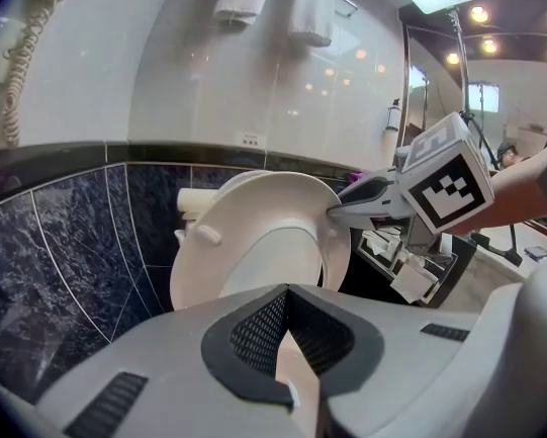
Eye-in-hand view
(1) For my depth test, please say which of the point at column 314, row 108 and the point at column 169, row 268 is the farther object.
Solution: the point at column 169, row 268
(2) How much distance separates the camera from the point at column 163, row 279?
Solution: 58.5 centimeters
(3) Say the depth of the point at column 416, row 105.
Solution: 52.5 centimeters
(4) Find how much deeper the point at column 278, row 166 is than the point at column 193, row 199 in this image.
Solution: 10.1 centimeters
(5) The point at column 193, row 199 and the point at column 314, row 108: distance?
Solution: 51.6 centimeters
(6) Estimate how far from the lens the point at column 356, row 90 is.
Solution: 45.8 centimeters
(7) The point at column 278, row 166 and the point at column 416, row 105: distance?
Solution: 92.6 centimeters
